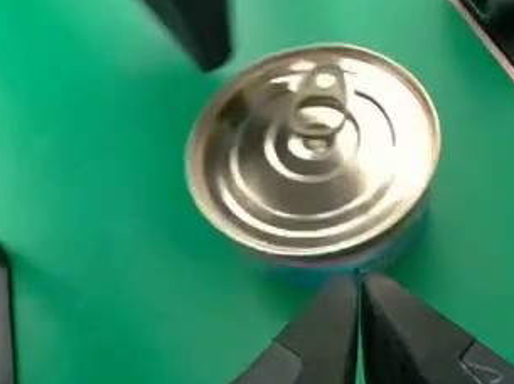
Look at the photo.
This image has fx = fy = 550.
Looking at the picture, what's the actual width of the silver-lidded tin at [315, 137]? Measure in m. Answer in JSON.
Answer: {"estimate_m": 0.080}
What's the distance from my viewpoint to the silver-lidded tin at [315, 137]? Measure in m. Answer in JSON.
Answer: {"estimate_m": 0.179}
